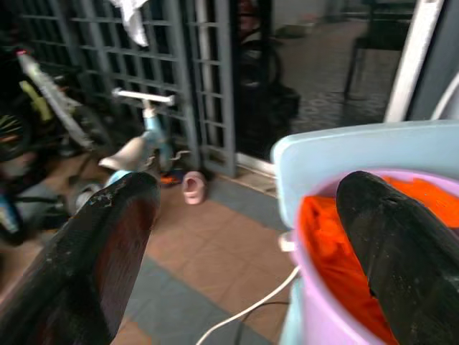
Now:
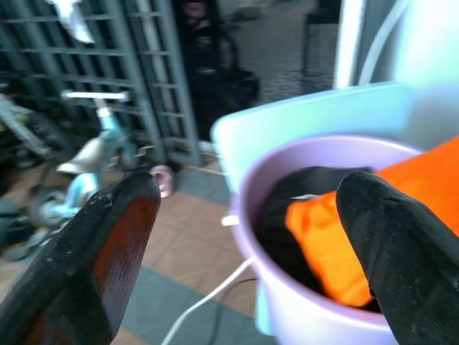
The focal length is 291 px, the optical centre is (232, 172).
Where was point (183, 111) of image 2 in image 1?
[224, 121]
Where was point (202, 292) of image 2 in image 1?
[225, 307]
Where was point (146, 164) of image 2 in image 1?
[180, 168]
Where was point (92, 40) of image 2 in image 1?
[147, 43]
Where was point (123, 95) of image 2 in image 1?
[169, 99]
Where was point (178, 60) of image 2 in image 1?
[228, 71]
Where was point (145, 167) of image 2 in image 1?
[179, 171]
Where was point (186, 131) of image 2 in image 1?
[225, 141]
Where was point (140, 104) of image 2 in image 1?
[183, 109]
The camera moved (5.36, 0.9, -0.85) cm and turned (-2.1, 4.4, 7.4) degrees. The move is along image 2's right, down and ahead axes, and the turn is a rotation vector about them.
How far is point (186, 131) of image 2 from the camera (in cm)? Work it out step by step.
Match in image 1: (225, 141)
Lens distortion: small
With the camera's turn undone = (225, 141) rotated by (2.1, -4.4, -7.4) degrees = (198, 133)
Shift in x = 198 - 186 = 12 px
Pixels from centre = 198 - 232 = -34 px
Depth = (focal length * move right - pixels from centre * move ahead) / shift = (291 * 5.36 - (-34) * (-0.85)) / 12 = (1559.76 - 28.9) / 12 = 1530.86 / 12 = 127.6 cm
